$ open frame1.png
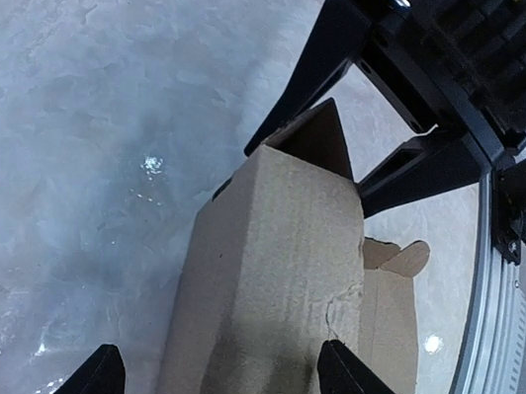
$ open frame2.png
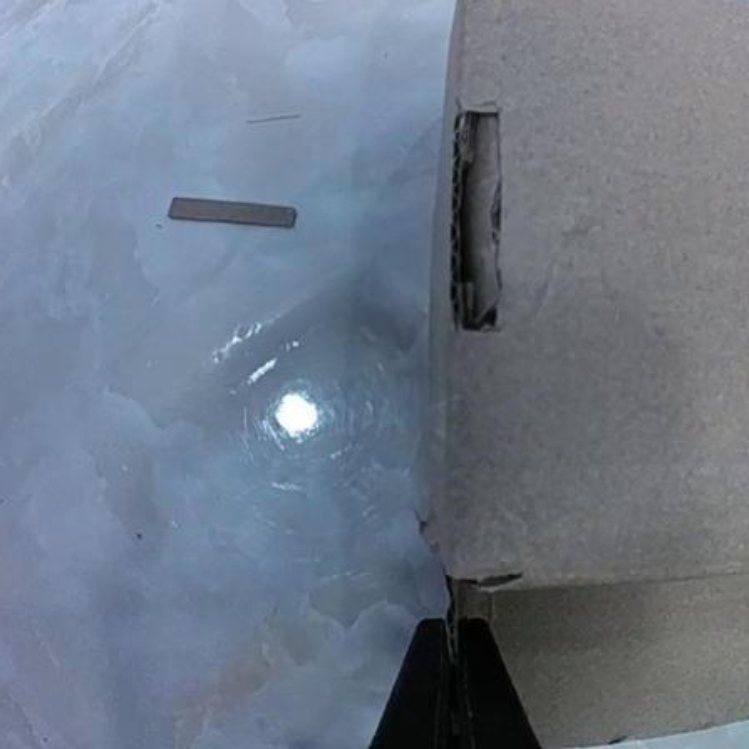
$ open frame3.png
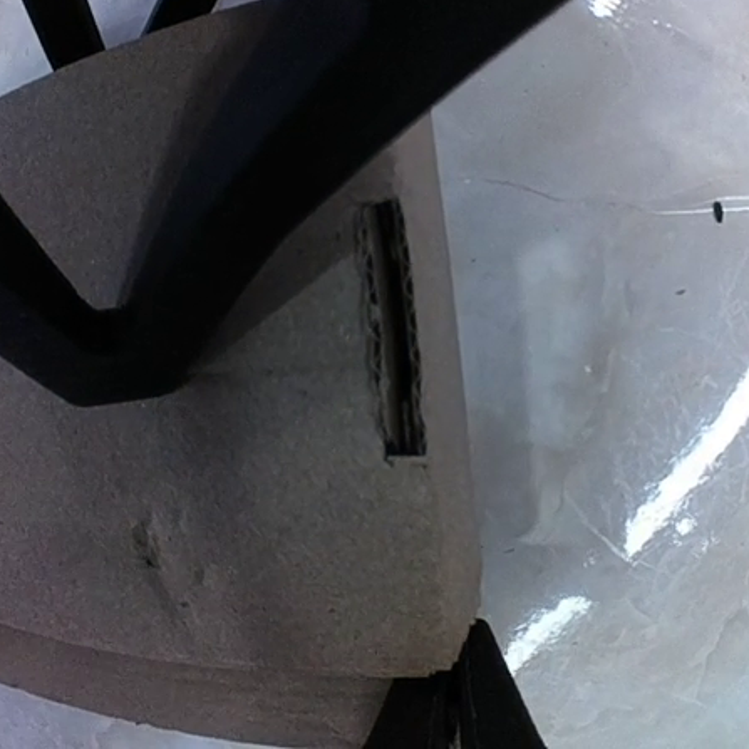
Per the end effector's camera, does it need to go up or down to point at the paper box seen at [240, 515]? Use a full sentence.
For the jaws to point directly at the paper box seen at [240, 515], the camera frame direction is up.
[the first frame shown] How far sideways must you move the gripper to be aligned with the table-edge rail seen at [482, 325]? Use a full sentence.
Relative to the jaws, the side-to-side position of the table-edge rail seen at [482, 325] is 27 centimeters to the right.
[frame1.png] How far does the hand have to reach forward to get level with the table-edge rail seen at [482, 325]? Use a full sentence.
Along the tool axis, the table-edge rail seen at [482, 325] sits beyond the tool tip by 11 centimeters.
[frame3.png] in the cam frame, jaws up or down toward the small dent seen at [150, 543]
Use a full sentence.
Per the wrist feed, pointing the jaws at the small dent seen at [150, 543] needs a move up.
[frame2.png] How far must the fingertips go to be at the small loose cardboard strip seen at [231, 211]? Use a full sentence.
The straight-line distance between the gripper tips and the small loose cardboard strip seen at [231, 211] is 10 centimeters.
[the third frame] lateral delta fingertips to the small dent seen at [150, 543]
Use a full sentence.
The lateral offset of the small dent seen at [150, 543] from the gripper fingertips is 4 centimeters to the left.
